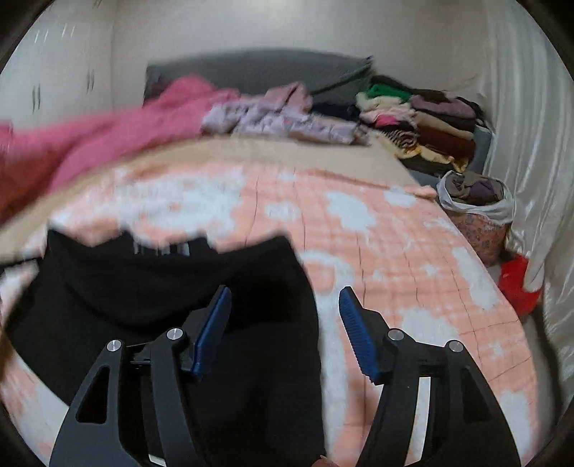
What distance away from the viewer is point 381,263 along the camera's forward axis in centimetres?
28.7

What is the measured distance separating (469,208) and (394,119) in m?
0.744

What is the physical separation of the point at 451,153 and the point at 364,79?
3.125 ft

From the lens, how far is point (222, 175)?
47.6cm

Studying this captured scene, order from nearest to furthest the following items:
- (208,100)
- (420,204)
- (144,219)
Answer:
(144,219)
(420,204)
(208,100)

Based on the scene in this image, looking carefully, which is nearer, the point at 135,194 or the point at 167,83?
the point at 135,194

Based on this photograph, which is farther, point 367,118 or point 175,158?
point 367,118

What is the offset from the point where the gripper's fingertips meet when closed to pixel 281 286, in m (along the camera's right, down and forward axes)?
(-0.005, 0.013, 0.084)

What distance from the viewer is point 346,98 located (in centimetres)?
153.7

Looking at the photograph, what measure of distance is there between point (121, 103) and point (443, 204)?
3.315 meters

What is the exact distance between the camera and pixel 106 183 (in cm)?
44.2

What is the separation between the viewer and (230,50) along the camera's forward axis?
4.683 feet

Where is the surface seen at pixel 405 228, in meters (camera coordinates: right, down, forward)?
(0.220, -0.014, 0.362)

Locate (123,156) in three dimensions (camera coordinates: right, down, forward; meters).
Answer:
(-0.627, -0.306, 0.641)

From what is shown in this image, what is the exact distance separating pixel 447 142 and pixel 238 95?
5.139ft

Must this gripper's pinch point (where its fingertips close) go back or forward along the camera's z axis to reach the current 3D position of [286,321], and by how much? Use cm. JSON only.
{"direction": "forward", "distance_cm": 6.8}

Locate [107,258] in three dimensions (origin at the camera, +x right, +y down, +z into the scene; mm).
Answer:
(-234, 29, 218)

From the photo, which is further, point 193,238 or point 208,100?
point 208,100

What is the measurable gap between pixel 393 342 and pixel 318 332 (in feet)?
0.452

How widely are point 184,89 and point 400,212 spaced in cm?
170.8

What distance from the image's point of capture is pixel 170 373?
50mm

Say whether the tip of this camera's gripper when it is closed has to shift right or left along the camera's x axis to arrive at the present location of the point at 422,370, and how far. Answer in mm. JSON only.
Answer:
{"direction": "right", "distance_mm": 47}

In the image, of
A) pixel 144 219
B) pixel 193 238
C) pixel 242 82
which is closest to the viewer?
pixel 193 238

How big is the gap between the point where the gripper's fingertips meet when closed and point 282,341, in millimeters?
77

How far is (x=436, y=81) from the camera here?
4.450 feet

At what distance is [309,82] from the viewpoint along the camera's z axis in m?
1.499

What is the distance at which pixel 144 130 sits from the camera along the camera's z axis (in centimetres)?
69.8
